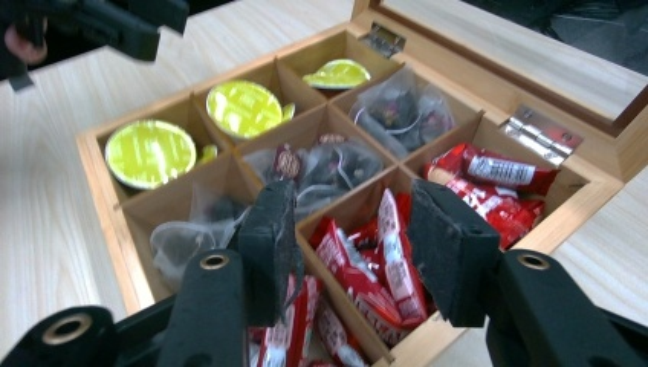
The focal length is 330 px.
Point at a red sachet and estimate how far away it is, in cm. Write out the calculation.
Pixel: (480, 165)
Opposite edges: (489, 184), (495, 153)
Size in pixels = √((495 - 489)² + (184 - 153)²) = 32 px
True size ≈ 1.9 cm
Depth = focal length · true size / size in pixels = 330 · 1.9 / 32 = 19.6 cm
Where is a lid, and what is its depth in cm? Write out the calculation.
Pixel: (149, 147)
Opposite edges: (112, 170), (187, 133)
Size in pixels = √((187 - 112)² + (170 - 133)²) = 84 px
True size ≈ 5.3 cm
Depth = focal length · true size / size in pixels = 330 · 5.3 / 84 = 20.8 cm
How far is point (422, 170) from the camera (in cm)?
19.1
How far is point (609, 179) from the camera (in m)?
0.169
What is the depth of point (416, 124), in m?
0.224
